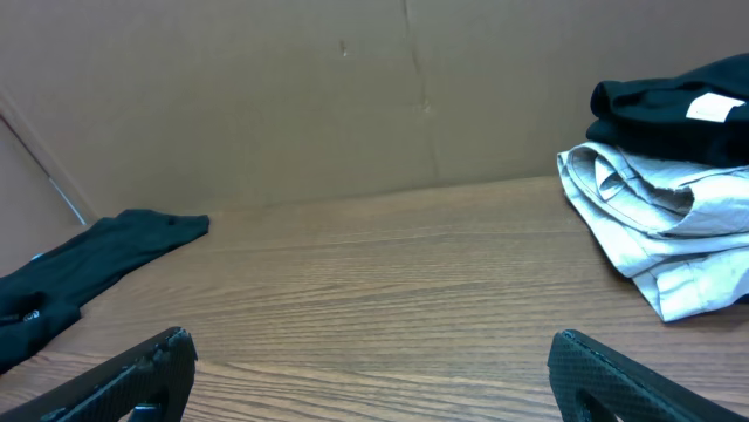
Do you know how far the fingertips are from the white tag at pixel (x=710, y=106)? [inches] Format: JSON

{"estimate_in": 14.0}

